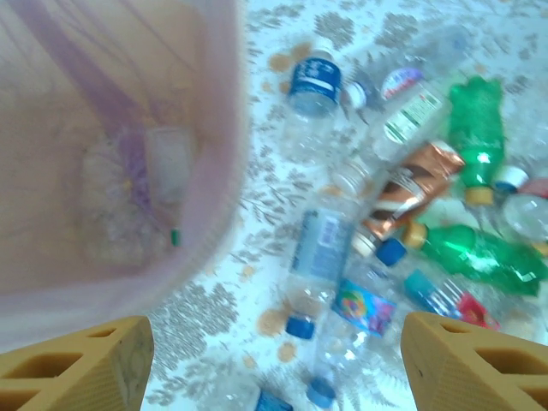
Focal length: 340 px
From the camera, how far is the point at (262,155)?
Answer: ~44 cm
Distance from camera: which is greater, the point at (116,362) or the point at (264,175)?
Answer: The point at (264,175)
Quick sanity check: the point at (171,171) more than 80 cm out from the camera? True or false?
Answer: False
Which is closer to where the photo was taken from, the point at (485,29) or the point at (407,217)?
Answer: The point at (407,217)
